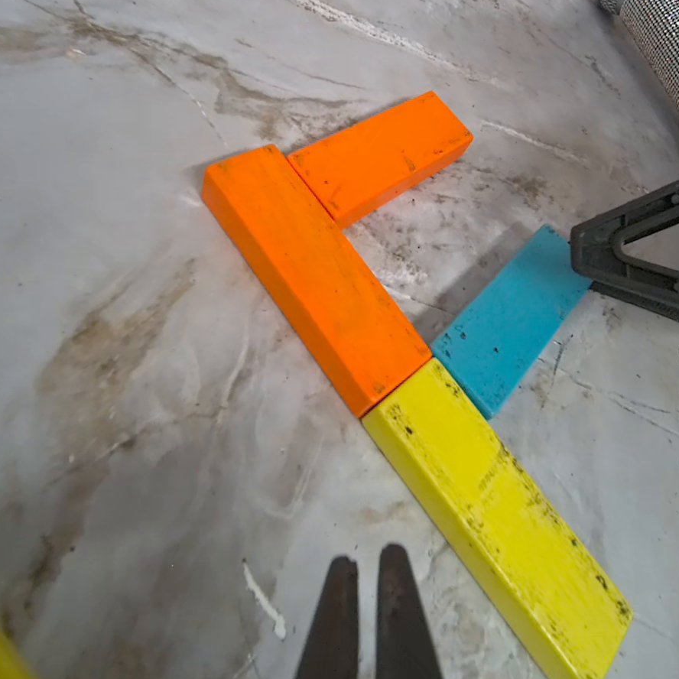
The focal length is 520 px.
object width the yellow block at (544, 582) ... 31 millimetres
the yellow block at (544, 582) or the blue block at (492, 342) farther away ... the blue block
